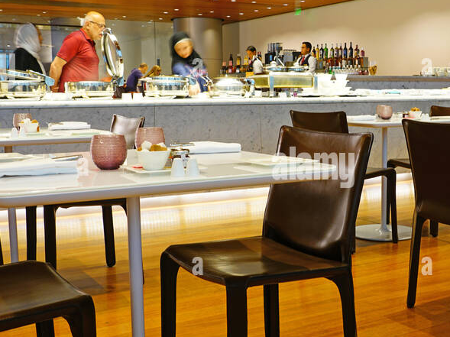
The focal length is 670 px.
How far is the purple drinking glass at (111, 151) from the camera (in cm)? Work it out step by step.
Edge pixels: (90, 151), (127, 151)
True size ≈ 10.1 cm
Apparent size = 127 - 90 = 37 px
Distance from the camera = focal length · true size / apparent size = 670 · 10.1 / 37 = 182.9 cm
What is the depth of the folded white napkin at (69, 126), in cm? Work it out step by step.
Edge pixels: (47, 126), (90, 125)
True size ≈ 21.6 cm
Apparent size = √((90 - 47)² + (126 - 125)²) = 43 px
Distance from the camera = focal length · true size / apparent size = 670 · 21.6 / 43 = 336.6 cm
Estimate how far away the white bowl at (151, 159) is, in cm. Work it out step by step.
Edge pixels: (137, 156), (169, 156)
True size ≈ 8.2 cm
Apparent size = 169 - 137 = 32 px
Distance from the camera = focal length · true size / apparent size = 670 · 8.2 / 32 = 171.7 cm
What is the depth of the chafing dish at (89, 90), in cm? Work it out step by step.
Edge pixels: (64, 89), (114, 89)
True size ≈ 36.1 cm
Apparent size = 114 - 64 = 50 px
Distance from the camera = focal length · true size / apparent size = 670 · 36.1 / 50 = 483.7 cm
